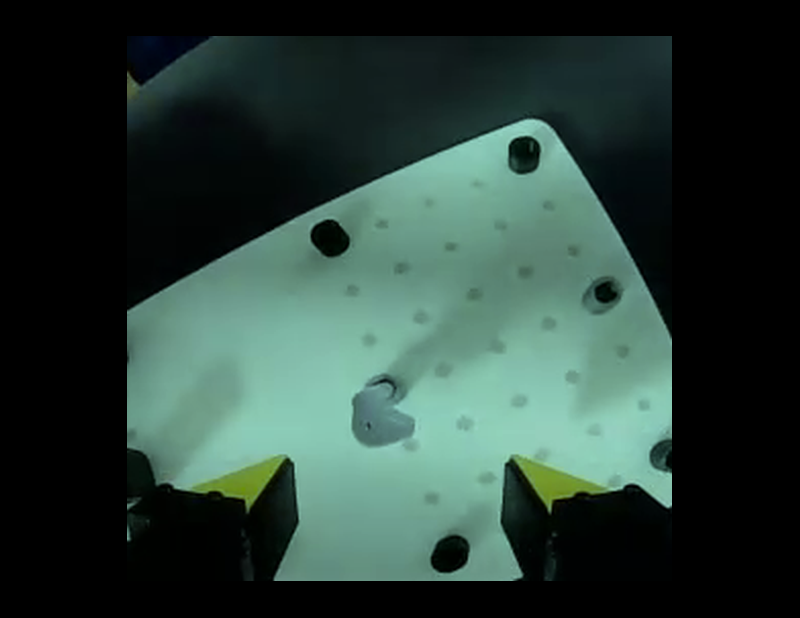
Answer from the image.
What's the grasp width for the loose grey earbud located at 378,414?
1.4cm
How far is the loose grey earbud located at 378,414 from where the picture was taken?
11.6cm
